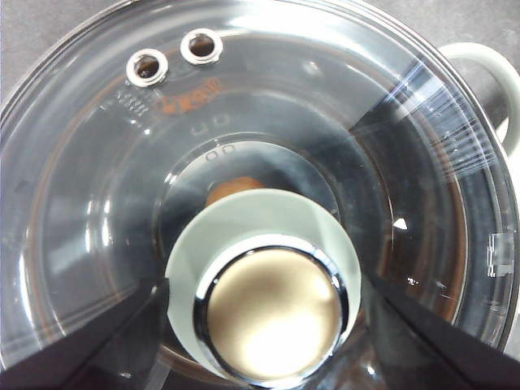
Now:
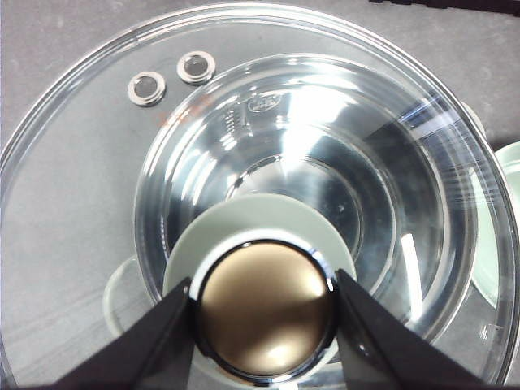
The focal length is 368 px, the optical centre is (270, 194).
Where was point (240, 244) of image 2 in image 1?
moved
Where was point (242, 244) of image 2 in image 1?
moved
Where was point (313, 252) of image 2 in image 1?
moved
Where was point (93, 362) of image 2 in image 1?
on the gripper
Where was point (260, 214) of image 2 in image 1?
moved
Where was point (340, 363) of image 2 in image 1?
on the gripper
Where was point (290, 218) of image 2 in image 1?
moved
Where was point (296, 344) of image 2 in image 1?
moved
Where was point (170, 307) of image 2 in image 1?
on the gripper
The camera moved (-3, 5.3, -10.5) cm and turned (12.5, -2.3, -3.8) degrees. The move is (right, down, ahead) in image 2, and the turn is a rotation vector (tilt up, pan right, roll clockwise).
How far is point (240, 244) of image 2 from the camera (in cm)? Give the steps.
Same point in image 1: it moved, so can't triangulate
Depth by eye ~ 9.0 cm
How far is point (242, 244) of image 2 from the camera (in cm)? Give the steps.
Same point in image 1: it moved, so can't triangulate
Depth by eye ~ 9.0 cm
